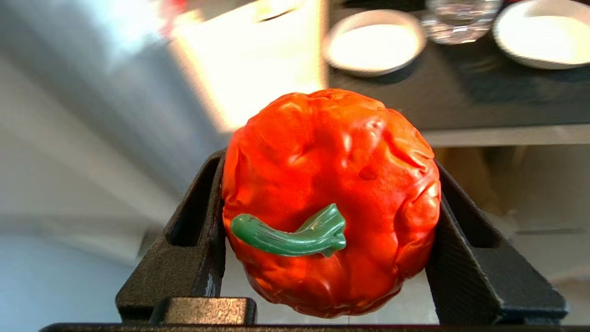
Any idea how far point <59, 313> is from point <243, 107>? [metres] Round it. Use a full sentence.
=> Taking depth into account, point <59, 313> and point <243, 107> are 0.74 m apart.
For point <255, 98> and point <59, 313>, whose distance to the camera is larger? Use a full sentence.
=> Checking point <255, 98> against point <59, 313>, the farther from the camera turns out to be point <59, 313>.
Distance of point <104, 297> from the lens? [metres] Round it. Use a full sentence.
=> Point <104, 297> has a depth from the camera of 0.84 m.
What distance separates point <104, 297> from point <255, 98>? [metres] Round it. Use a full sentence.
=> The straight-line distance between point <104, 297> and point <255, 98> is 0.81 m.
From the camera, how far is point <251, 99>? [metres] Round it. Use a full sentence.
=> Point <251, 99> is at a depth of 0.38 m.
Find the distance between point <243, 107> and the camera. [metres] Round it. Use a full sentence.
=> Looking through the camera, point <243, 107> is about 0.38 m away.
